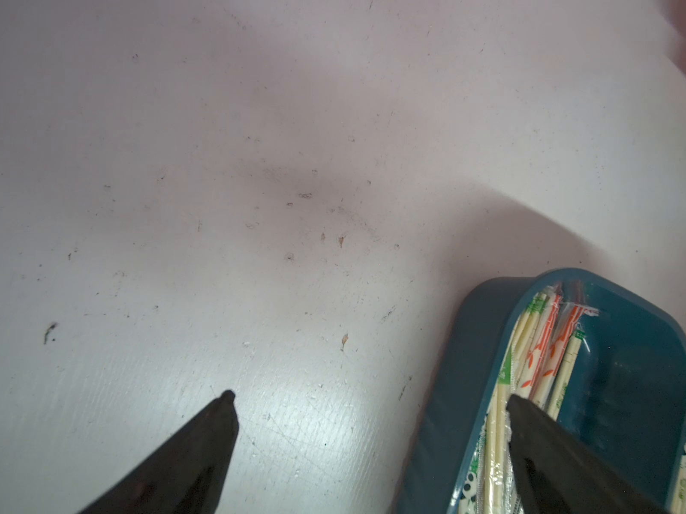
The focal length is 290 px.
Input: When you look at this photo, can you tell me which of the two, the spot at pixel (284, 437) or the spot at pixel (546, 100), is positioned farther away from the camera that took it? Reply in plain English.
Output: It's the spot at pixel (546, 100).
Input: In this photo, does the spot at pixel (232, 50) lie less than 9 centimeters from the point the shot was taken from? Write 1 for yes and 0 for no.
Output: 0
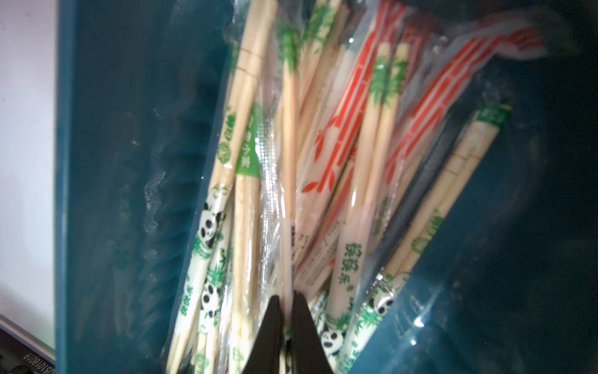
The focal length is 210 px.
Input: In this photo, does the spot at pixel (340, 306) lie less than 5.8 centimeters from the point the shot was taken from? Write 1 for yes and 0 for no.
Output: 0
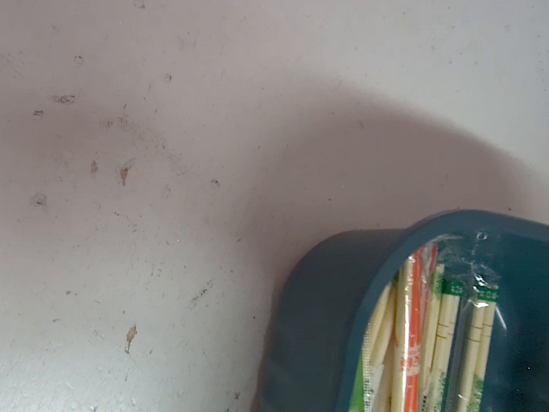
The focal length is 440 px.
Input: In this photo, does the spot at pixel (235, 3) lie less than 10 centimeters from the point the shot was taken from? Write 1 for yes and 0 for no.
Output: 0
